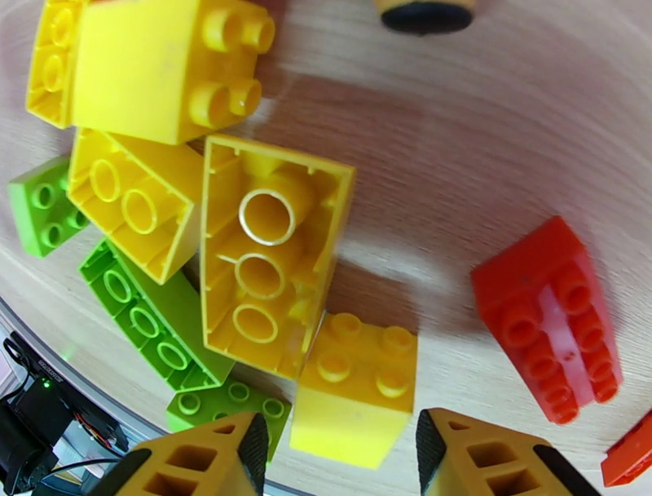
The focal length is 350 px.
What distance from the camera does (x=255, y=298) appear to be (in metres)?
0.084

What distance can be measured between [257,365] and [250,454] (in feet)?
0.089

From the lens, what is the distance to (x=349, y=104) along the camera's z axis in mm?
78

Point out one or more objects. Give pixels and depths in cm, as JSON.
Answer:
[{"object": "small yellow two-by-two brick", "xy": [355, 391], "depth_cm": 8.3}]

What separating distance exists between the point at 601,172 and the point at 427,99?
5.2 cm

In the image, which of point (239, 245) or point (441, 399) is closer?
point (239, 245)

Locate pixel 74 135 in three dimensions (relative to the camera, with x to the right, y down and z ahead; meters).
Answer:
(-0.106, -0.049, 0.098)

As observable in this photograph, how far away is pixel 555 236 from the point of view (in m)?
0.073

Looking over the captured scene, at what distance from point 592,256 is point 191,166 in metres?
0.116

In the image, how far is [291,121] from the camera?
0.271 ft

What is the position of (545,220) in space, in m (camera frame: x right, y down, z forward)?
(0.056, -0.010, 0.079)

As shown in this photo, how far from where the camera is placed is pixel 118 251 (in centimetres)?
9.0

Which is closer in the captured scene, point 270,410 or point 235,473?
point 235,473

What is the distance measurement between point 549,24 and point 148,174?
0.363 ft

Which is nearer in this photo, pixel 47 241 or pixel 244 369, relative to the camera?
pixel 47 241

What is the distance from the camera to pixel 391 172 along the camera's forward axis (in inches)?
3.29

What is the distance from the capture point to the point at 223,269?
0.085 metres

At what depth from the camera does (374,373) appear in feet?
0.288
